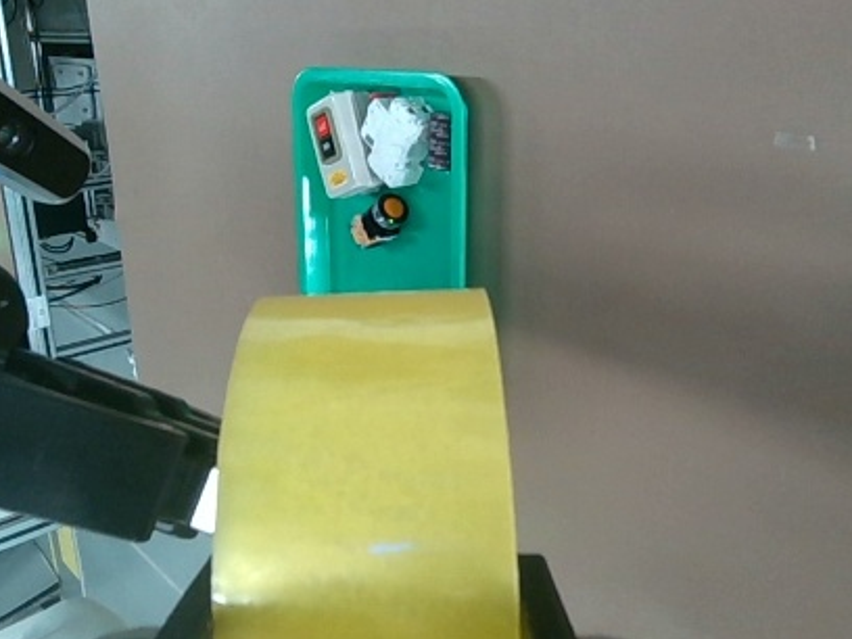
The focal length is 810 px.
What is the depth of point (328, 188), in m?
0.840
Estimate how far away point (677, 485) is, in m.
0.666
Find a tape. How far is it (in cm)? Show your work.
Location: (366, 562)
Endpoints: (216, 553), (515, 542)
Span in the image = sqrt((515 - 216)^2 + (553 - 542)^2) = 299 px
Real span ≈ 5.7 cm
Distance = focal length * real span / span in the image = 810 * 5.7 / 299 = 15.4 cm
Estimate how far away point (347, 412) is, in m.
0.167
